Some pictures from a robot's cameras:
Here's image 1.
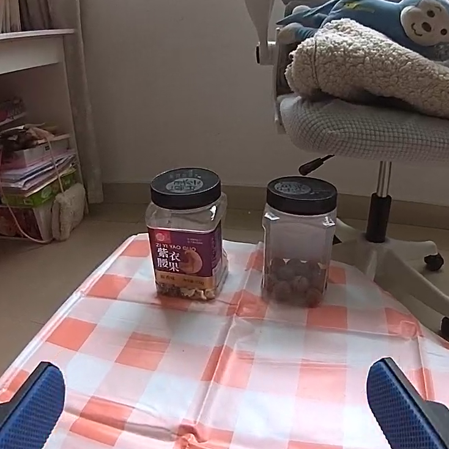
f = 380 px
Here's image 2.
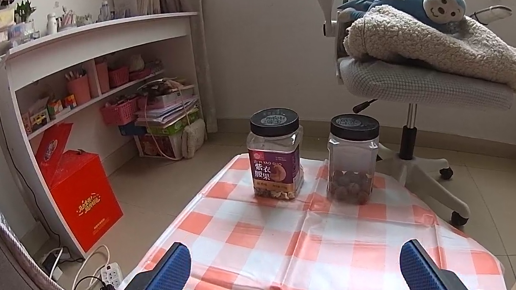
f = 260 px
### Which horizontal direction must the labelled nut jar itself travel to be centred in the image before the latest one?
left

